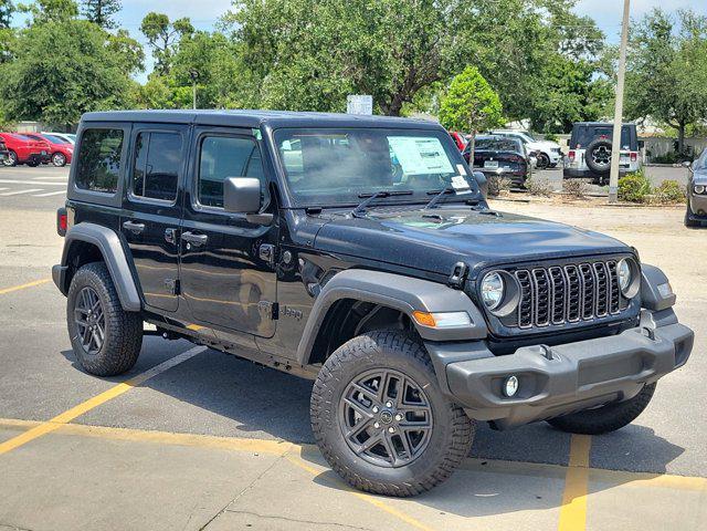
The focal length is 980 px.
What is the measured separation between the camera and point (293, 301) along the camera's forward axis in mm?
5320

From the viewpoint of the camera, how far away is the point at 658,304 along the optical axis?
17.4ft

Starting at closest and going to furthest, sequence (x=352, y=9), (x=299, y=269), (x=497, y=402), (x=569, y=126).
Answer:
1. (x=497, y=402)
2. (x=299, y=269)
3. (x=352, y=9)
4. (x=569, y=126)

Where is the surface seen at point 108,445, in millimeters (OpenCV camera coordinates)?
(-1376, 1009, 5535)

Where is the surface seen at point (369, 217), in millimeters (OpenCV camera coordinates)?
(88, -265, 5434)

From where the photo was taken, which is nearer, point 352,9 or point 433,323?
point 433,323

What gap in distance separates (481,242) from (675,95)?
45451 millimetres

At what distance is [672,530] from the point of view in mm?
4426

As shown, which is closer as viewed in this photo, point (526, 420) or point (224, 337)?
point (526, 420)

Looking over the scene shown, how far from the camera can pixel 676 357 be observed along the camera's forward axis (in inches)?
204

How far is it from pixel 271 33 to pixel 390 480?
26136 mm

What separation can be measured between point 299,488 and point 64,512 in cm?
112

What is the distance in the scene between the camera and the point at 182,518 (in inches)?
177

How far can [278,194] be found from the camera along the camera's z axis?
5449 millimetres

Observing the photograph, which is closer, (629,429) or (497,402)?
(497,402)

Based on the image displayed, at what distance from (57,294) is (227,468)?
19.1ft

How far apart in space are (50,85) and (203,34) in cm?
2315

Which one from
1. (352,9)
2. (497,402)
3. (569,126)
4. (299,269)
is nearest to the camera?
(497,402)

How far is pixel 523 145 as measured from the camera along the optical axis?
90.6 ft

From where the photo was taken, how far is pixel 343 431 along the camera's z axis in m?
4.85

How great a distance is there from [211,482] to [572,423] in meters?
2.19

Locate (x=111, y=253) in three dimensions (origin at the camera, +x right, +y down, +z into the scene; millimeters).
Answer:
(-1602, -77, 6504)

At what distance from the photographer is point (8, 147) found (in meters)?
39.5
